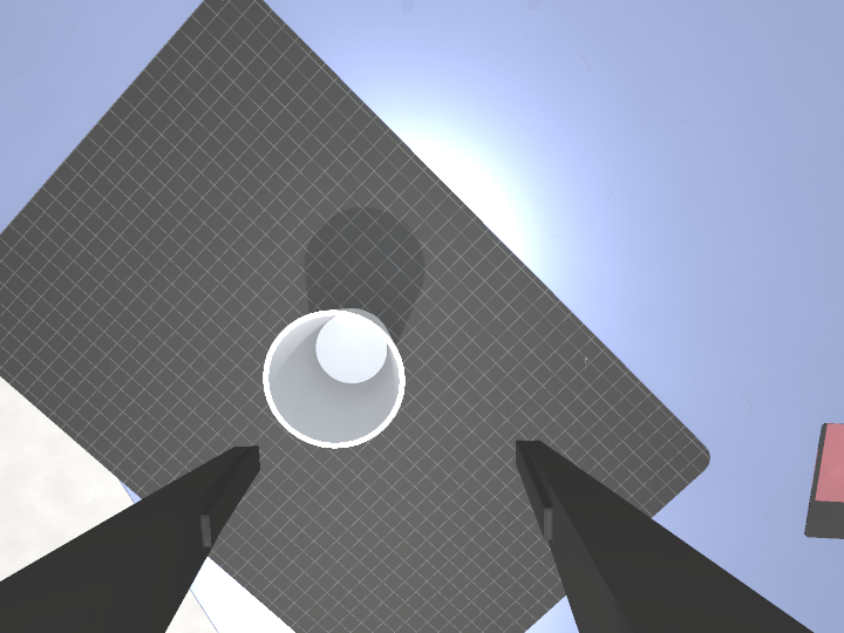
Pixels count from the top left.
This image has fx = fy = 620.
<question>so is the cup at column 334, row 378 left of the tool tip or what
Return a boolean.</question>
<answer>true</answer>
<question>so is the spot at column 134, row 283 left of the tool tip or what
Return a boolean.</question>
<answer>true</answer>
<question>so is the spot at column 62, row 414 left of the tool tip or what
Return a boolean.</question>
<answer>true</answer>
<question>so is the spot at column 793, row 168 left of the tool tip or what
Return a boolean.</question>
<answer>false</answer>
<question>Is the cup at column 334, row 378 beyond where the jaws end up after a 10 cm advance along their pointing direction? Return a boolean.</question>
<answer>true</answer>
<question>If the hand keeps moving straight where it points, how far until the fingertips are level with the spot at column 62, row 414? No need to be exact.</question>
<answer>about 27 cm</answer>
